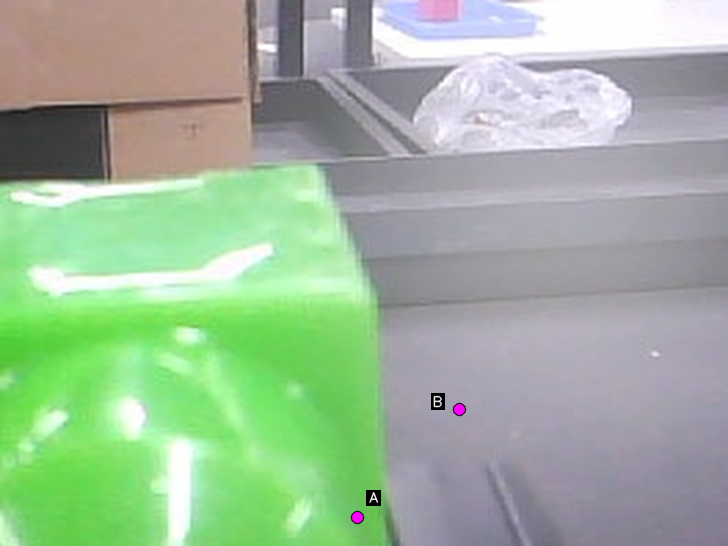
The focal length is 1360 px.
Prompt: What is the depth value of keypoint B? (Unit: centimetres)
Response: 87.2 centimeters

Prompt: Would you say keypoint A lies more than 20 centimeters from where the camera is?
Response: nope

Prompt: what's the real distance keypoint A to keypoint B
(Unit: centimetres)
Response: 78.7 centimeters

